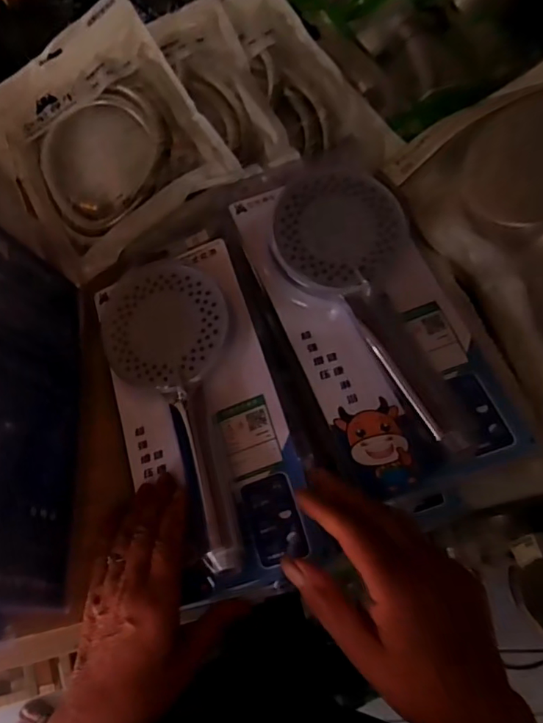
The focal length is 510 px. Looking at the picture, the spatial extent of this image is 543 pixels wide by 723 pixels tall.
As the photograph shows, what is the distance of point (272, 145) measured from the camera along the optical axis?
20.70 inches

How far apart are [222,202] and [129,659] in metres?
0.388

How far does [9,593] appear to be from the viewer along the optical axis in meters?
0.278

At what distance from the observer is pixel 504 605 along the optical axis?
1267 millimetres

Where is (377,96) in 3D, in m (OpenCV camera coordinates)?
(0.093, -0.250, 0.572)

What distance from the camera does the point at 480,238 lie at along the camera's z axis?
458 millimetres

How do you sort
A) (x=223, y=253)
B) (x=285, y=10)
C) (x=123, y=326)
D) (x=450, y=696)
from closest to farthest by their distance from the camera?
(x=450, y=696)
(x=123, y=326)
(x=223, y=253)
(x=285, y=10)

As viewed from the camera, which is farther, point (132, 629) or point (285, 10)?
point (285, 10)

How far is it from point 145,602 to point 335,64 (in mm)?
551

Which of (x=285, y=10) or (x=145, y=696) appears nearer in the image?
(x=145, y=696)

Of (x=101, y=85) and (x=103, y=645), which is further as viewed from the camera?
(x=101, y=85)

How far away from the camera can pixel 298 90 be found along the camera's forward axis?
0.580 m

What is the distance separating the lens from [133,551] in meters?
0.310

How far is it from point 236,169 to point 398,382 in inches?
9.84

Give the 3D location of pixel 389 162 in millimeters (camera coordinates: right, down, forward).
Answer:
(97, -172, 519)

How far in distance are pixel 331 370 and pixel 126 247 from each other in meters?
0.228

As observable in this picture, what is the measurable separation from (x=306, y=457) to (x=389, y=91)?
39.5cm

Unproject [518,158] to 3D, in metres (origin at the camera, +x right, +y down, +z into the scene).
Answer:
(0.178, -0.146, 0.455)

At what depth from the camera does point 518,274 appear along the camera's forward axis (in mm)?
448

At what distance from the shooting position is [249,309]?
0.428 meters

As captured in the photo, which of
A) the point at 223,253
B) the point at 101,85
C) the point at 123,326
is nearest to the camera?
the point at 123,326

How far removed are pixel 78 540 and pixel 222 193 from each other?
0.333m

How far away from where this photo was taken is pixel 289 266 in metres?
0.419
